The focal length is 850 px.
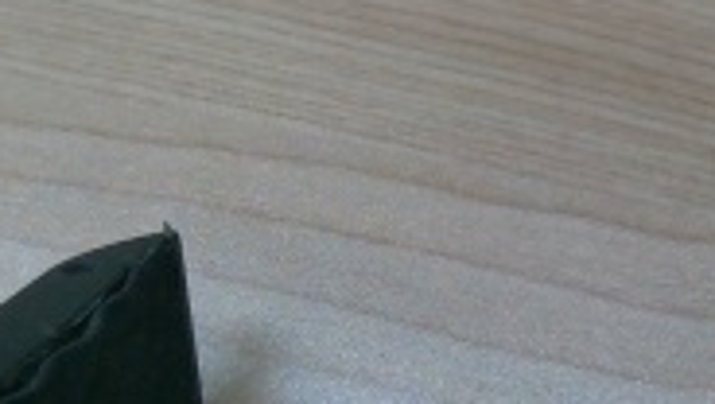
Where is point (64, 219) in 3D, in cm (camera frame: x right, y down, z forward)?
(-3.6, 0.2, 11.6)

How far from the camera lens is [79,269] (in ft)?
0.261

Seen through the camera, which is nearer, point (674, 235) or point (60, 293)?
point (60, 293)

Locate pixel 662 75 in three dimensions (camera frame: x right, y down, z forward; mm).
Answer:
(41, -17, 110)

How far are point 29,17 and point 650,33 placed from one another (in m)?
0.089

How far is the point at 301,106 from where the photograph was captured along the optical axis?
118mm

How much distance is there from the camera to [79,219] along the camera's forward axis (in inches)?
4.55

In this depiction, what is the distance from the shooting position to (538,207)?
104mm

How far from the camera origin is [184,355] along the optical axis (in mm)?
85

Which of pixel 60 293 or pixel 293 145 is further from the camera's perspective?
pixel 293 145

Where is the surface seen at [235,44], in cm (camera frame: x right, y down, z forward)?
(-1.6, -2.2, 12.5)

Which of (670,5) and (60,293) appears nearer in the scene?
(60,293)

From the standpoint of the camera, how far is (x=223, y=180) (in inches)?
4.51

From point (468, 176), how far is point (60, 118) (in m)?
0.056

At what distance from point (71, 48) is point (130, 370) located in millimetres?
67

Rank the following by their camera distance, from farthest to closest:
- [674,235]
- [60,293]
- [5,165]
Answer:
[5,165], [674,235], [60,293]

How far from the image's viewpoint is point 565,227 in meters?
0.102

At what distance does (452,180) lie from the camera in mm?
108

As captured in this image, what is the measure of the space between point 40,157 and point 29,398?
0.204ft

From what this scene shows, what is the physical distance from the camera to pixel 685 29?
11.3 centimetres

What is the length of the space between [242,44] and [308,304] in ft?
0.135

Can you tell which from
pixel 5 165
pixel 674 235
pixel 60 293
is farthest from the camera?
pixel 5 165
